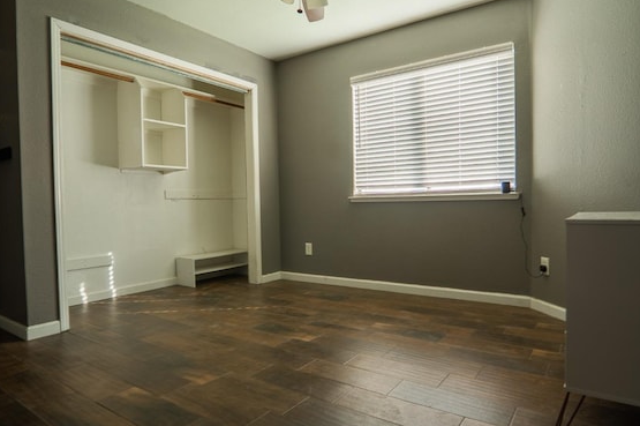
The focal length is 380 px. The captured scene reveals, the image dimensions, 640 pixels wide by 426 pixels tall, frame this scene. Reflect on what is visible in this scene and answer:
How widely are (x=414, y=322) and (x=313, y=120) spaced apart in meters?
2.37

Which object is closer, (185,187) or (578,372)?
(578,372)

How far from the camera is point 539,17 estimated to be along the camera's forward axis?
273 centimetres

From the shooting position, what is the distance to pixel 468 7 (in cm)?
307

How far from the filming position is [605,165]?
220cm

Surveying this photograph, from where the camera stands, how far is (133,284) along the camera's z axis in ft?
12.4

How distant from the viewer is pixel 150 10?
10.4 feet

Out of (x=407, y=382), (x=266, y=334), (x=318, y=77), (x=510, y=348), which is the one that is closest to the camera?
(x=407, y=382)

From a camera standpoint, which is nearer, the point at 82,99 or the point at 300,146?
the point at 82,99

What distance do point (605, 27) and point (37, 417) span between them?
3433mm

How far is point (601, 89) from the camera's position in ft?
7.32

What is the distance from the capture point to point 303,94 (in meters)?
4.11

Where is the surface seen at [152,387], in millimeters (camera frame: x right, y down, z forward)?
(-756, 791, 1766)

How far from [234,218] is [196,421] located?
3.53 meters

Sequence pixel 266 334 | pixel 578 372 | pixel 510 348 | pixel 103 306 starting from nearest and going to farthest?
1. pixel 578 372
2. pixel 510 348
3. pixel 266 334
4. pixel 103 306

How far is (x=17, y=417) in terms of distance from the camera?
5.08 feet

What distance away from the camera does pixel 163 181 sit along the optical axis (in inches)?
161

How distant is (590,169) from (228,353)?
95.9 inches

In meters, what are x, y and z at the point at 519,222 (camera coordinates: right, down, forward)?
(1.54, 0.07, 2.89)

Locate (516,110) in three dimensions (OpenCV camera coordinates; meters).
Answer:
(1.51, -0.79, 2.89)

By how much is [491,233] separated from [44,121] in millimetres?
3255

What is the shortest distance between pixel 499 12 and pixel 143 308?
3686 millimetres

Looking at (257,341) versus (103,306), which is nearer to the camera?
(257,341)
